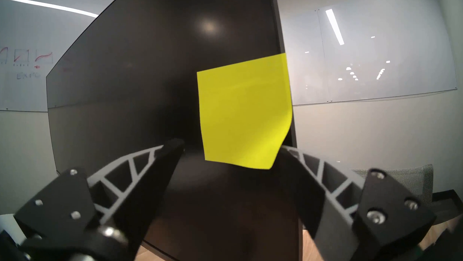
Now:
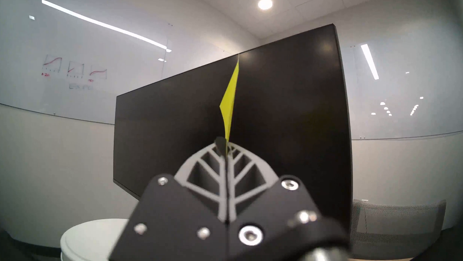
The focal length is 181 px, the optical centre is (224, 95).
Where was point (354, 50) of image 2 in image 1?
[319, 15]
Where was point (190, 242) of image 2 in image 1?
on the gripper
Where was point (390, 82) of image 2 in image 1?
[356, 45]
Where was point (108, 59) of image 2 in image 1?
[53, 41]
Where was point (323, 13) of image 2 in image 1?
out of view
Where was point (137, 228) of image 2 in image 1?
on the gripper
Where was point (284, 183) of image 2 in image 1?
on the gripper
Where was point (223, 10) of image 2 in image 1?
out of view
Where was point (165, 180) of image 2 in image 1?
on the gripper
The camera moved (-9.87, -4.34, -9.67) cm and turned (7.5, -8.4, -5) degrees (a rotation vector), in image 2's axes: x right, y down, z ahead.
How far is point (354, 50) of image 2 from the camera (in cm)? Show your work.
In image 1: (319, 15)
Lens distortion: too large to triangulate
Depth by eye ≈ 224.3 cm
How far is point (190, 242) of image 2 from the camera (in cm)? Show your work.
In image 1: it moves with the camera, so can't triangulate
Depth by eye ≈ 4.9 cm
